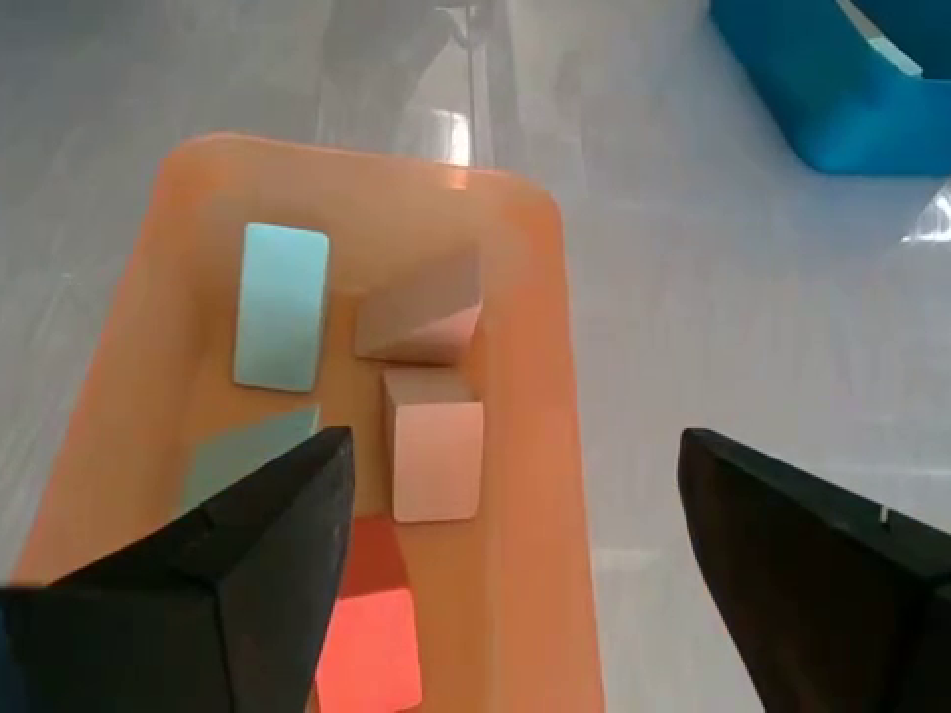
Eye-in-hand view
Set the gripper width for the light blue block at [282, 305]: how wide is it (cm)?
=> 3 cm wide.
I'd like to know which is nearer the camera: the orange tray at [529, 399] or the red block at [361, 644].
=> Going with the red block.
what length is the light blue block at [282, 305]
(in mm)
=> I'd say 58 mm.
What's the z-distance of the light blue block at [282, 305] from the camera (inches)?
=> Close to 9 in.
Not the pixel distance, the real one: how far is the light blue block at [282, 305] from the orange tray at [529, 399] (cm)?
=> The distance is about 9 cm.
